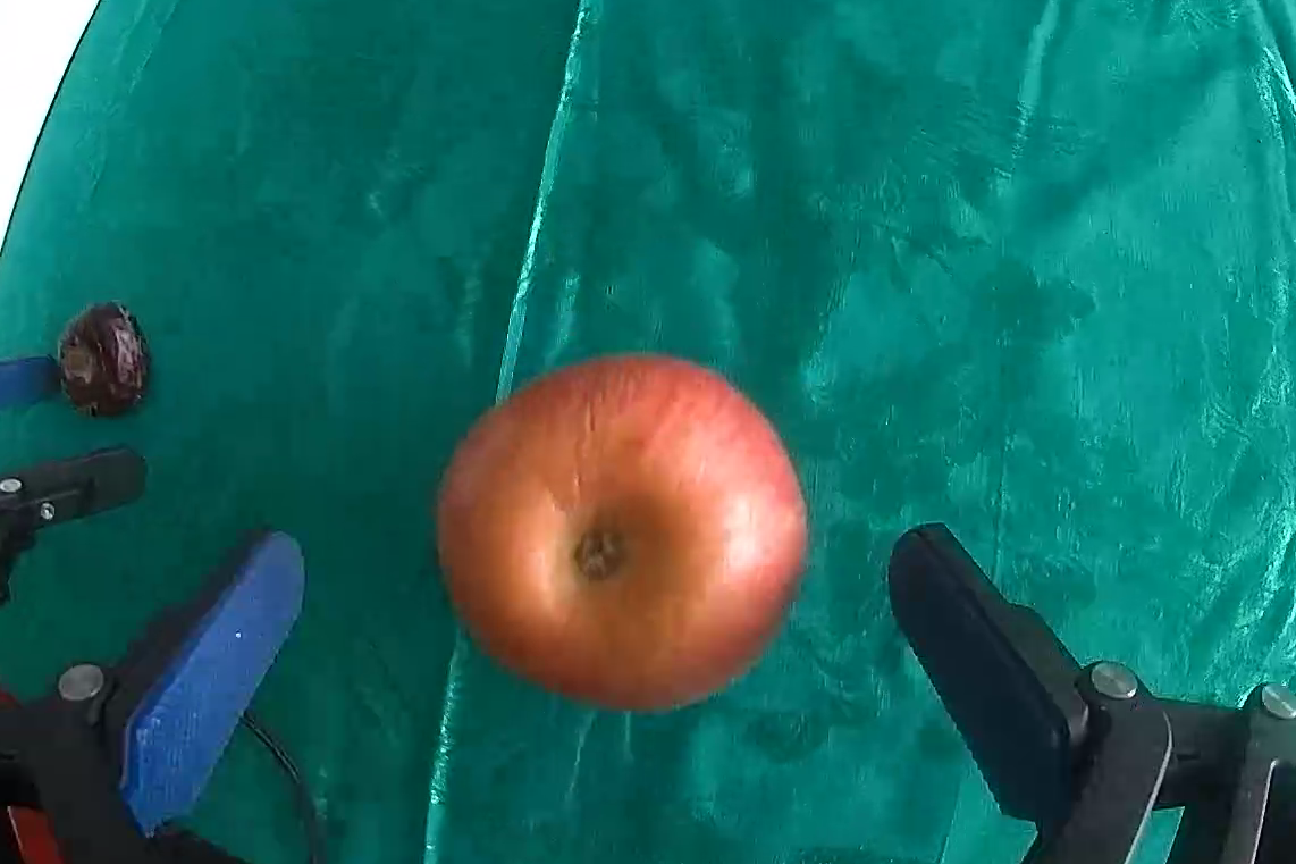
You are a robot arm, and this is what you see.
If objects are stored in an array ordered by image column, with index 0 at the left, which gets index 0: the red apple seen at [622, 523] or the dark fruit seen at [104, 360]?
[1] the dark fruit
[2] the red apple
=> [1] the dark fruit
Which direction, as seen by the camera, would carry the dark fruit seen at [104, 360] toward the red apple rather than away from it: right or left?
[1] left
[2] right
=> [2] right
Would the dark fruit seen at [104, 360] need a longer hook than the red apple to pull it in to the camera?
[1] no
[2] yes
=> [2] yes
Assuming they are the same real size, which would fill more of this camera's frame, the dark fruit seen at [104, 360] or the red apple?
[1] the dark fruit
[2] the red apple
=> [2] the red apple
